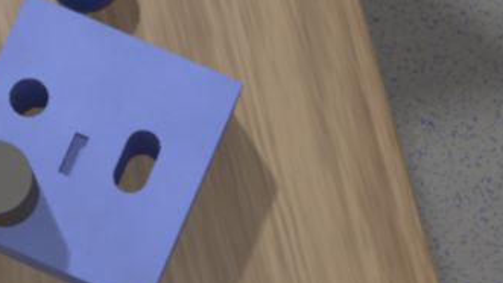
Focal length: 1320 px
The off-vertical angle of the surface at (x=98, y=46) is 90 degrees.
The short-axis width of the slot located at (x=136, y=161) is 1.6 cm.
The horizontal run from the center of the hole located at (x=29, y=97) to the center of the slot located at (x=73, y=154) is 3.4 cm.
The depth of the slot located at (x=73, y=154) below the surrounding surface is 0.8 cm.
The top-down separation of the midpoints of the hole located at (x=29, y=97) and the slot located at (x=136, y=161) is 5.8 cm.
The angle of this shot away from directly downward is 12 degrees.
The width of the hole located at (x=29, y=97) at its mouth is 1.9 cm.
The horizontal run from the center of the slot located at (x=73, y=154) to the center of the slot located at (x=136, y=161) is 2.9 cm.
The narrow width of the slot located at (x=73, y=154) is 0.7 cm.
